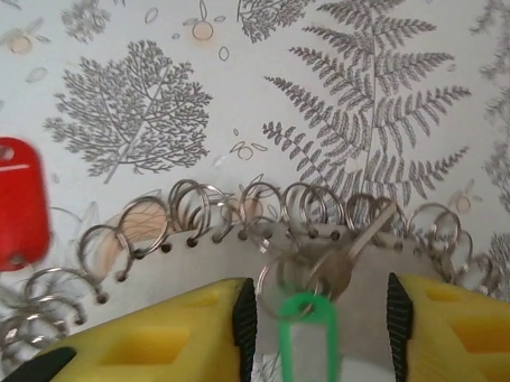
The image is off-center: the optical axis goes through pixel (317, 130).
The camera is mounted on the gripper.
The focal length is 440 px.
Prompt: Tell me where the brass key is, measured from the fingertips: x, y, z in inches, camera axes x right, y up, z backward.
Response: [0.4, -0.9, -3.5]

